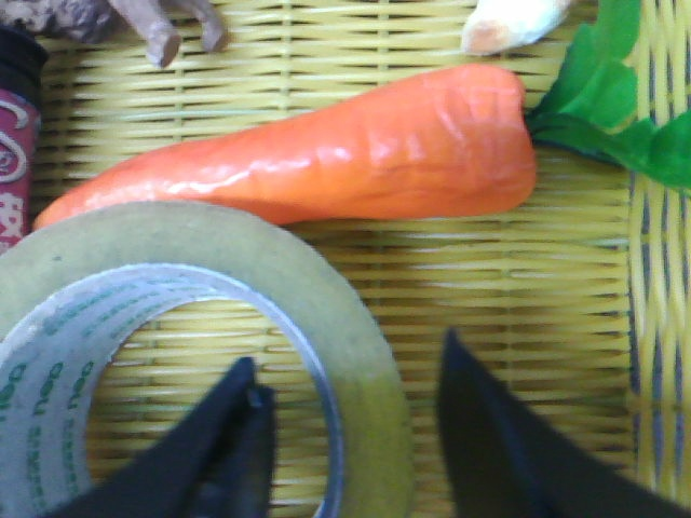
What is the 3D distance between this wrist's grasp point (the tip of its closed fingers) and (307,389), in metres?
0.039

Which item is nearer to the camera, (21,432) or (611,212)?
(21,432)

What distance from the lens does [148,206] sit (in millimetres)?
119

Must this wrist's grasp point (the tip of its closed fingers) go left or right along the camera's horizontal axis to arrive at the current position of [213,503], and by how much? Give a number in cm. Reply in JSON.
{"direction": "left", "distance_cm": 1.9}

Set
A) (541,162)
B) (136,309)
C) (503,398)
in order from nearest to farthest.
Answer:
(503,398)
(136,309)
(541,162)

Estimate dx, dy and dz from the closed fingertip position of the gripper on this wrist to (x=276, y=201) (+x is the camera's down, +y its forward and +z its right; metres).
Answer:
(-0.044, 0.030, -0.021)

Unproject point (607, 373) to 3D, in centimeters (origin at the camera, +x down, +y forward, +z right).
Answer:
(3.7, 15.8, 7.8)

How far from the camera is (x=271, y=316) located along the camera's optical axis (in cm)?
11.5

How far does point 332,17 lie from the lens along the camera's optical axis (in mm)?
175

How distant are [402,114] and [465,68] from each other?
0.073 feet

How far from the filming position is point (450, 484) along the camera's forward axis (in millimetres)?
67

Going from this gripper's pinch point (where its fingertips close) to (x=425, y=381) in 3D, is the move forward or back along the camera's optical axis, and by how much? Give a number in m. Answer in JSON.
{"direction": "back", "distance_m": 0.020}

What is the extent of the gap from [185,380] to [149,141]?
7.6 centimetres

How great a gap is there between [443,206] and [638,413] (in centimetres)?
8.1

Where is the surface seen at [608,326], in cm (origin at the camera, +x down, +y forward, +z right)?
(2.4, 16.0, 7.9)

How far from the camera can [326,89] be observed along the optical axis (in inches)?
6.74

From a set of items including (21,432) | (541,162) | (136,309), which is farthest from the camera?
(541,162)

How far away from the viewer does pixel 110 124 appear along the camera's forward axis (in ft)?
0.564

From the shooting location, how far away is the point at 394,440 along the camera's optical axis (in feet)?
0.349

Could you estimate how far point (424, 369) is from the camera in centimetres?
10.1

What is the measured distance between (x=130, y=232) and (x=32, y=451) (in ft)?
0.203

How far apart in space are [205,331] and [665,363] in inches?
5.21

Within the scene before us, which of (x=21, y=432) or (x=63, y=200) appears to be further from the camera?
(x=63, y=200)

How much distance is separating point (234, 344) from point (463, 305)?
7.0 cm

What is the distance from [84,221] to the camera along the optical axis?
0.119m

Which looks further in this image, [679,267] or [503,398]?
[679,267]

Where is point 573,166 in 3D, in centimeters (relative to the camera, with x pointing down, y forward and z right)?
(-2.5, 16.8, 7.3)
